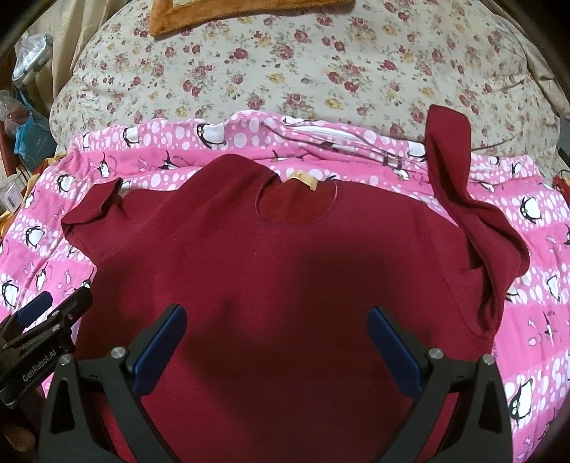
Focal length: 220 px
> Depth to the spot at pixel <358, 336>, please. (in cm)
13.6 centimeters or so.
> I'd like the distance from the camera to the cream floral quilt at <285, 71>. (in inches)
Estimated at 10.7 inches.
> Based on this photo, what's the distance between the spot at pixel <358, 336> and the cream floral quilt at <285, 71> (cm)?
37.0 centimeters
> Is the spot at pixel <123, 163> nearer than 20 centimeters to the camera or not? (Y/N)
N
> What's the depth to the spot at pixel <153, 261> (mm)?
Somewhere near 190 millimeters.
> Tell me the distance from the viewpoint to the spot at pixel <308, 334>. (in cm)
It's roughly 14.2 centimeters from the lens.
